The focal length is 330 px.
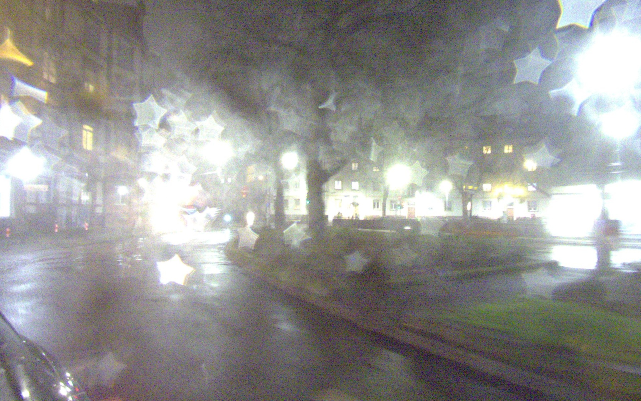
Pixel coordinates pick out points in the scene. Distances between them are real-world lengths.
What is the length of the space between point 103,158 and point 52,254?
1630 cm

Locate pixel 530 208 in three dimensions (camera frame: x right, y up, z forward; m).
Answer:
(33.48, -1.36, 51.96)

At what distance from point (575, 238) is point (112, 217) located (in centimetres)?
3044

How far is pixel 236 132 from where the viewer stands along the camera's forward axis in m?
15.4

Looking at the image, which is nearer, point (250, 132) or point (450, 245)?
point (450, 245)

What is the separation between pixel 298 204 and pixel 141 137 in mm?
28431

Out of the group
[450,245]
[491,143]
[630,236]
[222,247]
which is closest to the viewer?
[450,245]

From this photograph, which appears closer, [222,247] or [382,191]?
[222,247]

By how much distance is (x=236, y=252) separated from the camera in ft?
37.0

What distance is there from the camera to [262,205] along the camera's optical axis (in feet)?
226

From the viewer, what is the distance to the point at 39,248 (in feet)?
43.6

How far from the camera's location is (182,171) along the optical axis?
71.0 meters

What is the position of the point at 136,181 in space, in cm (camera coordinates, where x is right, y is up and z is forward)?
(-1515, 148, 2814)

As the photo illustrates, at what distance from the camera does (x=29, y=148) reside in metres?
19.0

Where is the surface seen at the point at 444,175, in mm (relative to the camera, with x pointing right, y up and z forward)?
(21430, 3852, 55253)

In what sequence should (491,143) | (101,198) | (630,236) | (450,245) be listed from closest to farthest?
(450,245), (630,236), (101,198), (491,143)

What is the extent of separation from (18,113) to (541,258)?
24.6 m

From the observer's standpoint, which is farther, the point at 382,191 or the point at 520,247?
the point at 382,191

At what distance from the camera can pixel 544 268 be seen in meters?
7.92

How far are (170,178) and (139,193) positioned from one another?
4620cm

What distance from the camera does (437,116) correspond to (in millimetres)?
6110

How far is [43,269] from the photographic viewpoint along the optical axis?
27.4ft

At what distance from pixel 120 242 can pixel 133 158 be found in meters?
13.9
